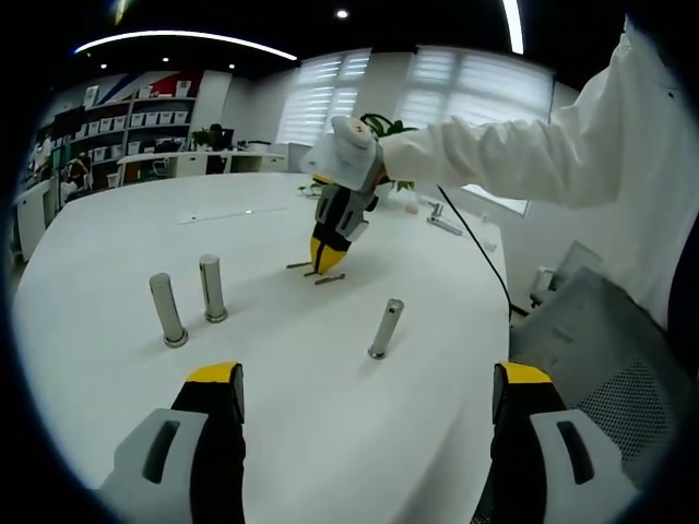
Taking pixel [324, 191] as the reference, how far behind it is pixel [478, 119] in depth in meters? 1.54
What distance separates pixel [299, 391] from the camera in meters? 0.16
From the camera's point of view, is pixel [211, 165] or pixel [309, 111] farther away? pixel [309, 111]
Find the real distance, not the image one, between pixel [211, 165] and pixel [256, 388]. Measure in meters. 3.64
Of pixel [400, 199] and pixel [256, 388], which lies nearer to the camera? pixel [256, 388]
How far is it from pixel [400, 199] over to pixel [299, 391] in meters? 1.19
